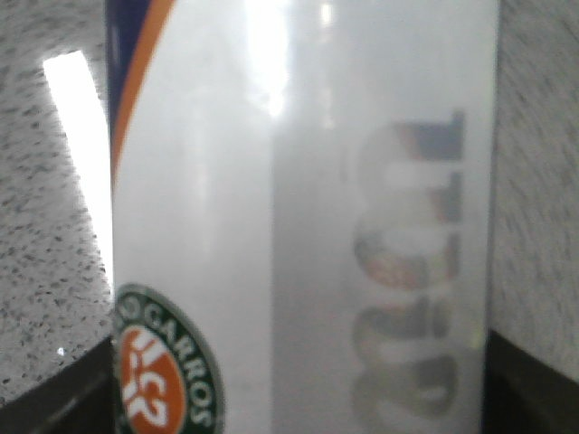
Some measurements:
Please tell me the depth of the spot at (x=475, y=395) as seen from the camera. About 7.5 centimetres
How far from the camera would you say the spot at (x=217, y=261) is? About 6.1 centimetres
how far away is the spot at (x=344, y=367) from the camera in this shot About 6.3 centimetres
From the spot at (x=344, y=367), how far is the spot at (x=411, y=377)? About 1.0 centimetres
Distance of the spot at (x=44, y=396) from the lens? About 7.3 centimetres
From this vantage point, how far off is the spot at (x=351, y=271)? About 6.2 centimetres
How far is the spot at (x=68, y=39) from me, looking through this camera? About 17.3 centimetres
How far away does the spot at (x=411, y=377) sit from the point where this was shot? About 6.5 centimetres
